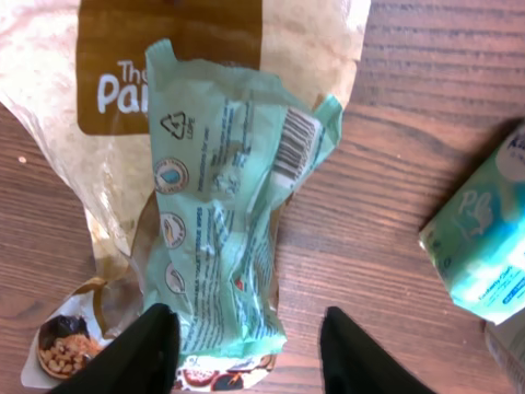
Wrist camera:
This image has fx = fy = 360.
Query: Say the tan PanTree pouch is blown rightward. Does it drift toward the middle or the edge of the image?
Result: the middle
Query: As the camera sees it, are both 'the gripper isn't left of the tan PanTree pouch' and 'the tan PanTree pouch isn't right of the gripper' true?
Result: yes
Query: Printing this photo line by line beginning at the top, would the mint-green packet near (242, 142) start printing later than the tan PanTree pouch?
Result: yes
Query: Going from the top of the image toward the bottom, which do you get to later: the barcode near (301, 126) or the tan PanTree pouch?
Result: the barcode
